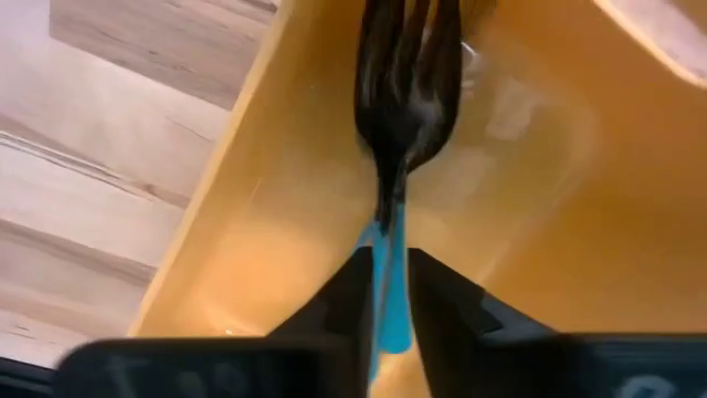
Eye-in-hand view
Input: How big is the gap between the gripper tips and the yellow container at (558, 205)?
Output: 9.4 cm
